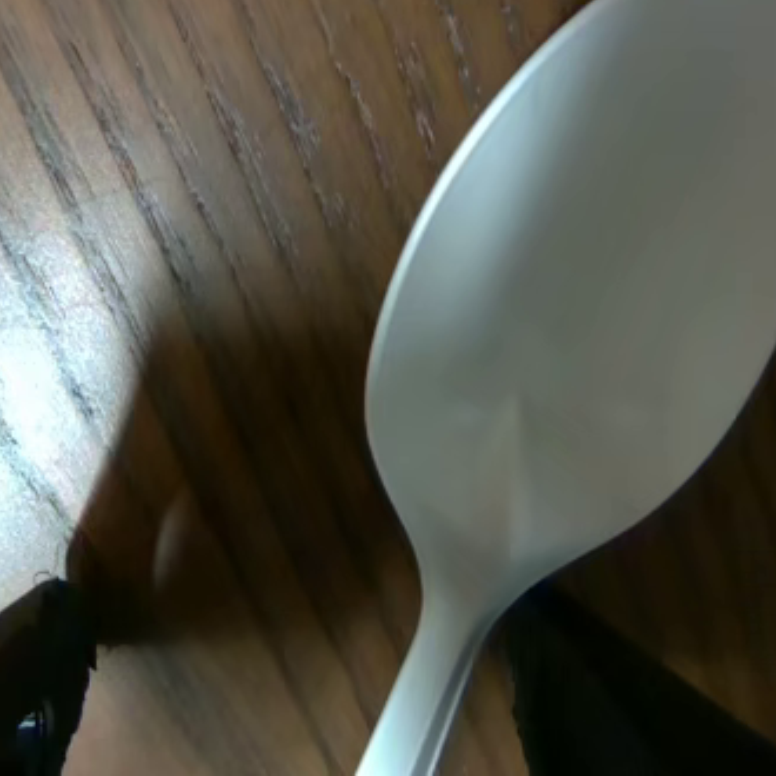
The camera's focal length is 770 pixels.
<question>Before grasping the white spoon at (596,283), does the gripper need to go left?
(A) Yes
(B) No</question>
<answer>(B)</answer>
